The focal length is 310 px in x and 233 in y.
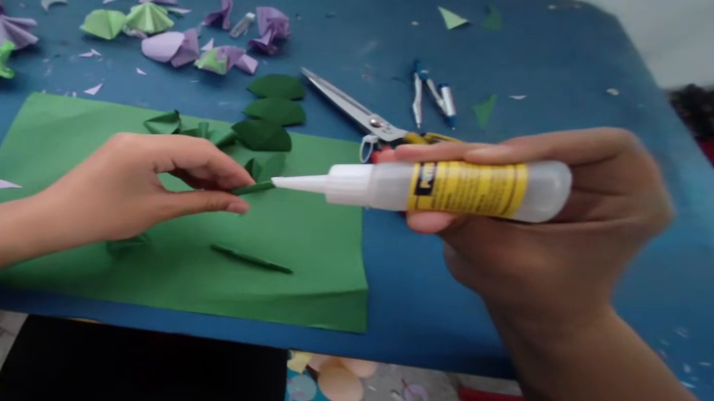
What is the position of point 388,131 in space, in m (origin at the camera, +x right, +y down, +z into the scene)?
(0.024, -0.081, 0.331)

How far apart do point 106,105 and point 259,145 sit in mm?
142

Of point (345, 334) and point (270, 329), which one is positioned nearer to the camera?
point (270, 329)

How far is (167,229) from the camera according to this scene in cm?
19.9

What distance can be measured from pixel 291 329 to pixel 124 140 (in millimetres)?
193

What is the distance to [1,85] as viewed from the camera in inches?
6.48

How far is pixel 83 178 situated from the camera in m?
0.106

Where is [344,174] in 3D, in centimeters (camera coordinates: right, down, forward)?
(-0.5, -1.5, 15.1)

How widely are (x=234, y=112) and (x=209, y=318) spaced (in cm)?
22.8

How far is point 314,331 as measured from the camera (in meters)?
0.223

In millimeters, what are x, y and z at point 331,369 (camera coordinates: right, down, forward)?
(-57, 612, 912)

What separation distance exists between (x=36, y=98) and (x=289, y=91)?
0.228 m

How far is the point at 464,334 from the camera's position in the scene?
0.905 ft

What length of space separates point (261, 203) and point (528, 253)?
15.2cm

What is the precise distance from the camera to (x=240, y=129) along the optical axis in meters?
0.252

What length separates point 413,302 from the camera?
0.269 metres

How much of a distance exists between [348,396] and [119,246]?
1002mm

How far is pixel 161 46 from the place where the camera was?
25.0 centimetres

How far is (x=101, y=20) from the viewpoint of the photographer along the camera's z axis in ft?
0.732
